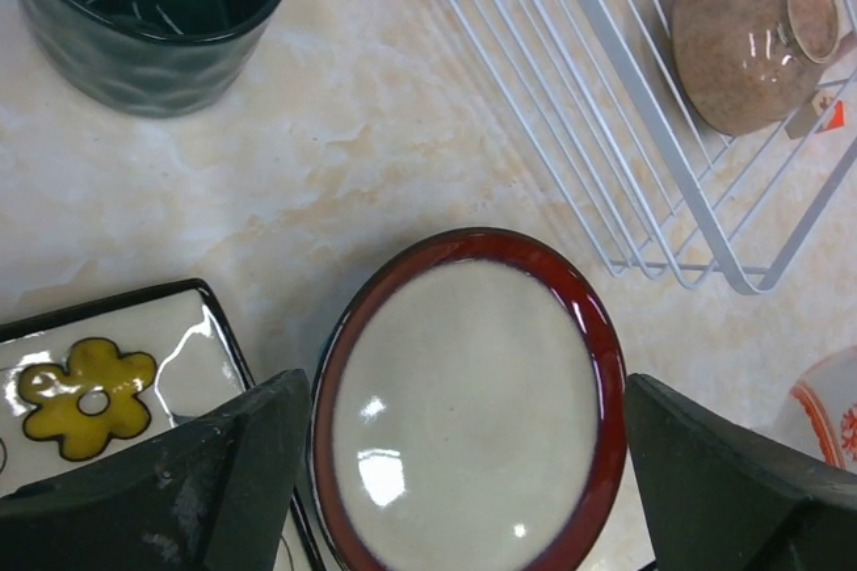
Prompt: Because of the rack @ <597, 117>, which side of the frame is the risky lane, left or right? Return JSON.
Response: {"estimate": "right"}

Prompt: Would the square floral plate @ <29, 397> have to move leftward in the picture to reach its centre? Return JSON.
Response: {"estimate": "no"}

